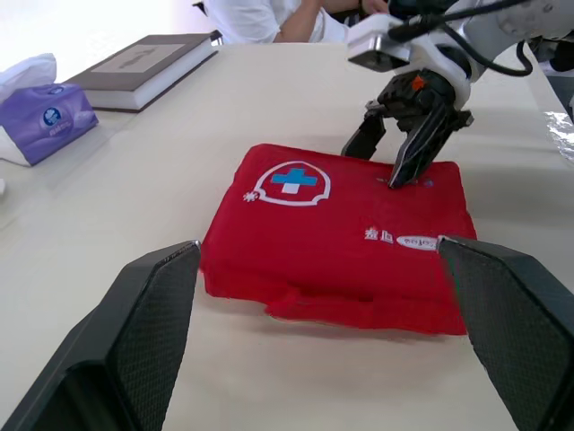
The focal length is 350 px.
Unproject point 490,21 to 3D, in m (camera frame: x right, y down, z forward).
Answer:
(0.155, -0.151, 0.267)

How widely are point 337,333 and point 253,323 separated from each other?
0.058 m

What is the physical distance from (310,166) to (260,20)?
0.838 meters

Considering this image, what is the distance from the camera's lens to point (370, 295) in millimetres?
201

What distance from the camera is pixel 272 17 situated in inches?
38.12

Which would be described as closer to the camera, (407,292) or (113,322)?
(113,322)

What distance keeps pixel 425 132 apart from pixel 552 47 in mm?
175

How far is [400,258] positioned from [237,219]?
10.6cm

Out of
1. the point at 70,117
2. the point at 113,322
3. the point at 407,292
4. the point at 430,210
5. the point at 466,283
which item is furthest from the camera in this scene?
the point at 70,117

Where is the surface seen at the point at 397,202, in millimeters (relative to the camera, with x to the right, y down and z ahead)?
(78, -10, 251)

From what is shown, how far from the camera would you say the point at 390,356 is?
0.719 feet

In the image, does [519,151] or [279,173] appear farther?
[519,151]

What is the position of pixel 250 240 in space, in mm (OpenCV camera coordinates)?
(-24, 15, 220)

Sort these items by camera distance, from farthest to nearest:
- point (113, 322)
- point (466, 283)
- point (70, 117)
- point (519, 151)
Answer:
point (70, 117) > point (519, 151) > point (466, 283) > point (113, 322)

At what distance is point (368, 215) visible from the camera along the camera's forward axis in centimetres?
23.8

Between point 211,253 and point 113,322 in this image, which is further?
point 211,253

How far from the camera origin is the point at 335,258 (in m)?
0.211

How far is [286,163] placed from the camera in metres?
0.278

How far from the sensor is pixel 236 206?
24.2 centimetres

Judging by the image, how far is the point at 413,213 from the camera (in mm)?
244

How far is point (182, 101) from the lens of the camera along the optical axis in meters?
0.556

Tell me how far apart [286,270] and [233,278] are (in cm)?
3.3

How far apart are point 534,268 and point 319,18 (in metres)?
1.161
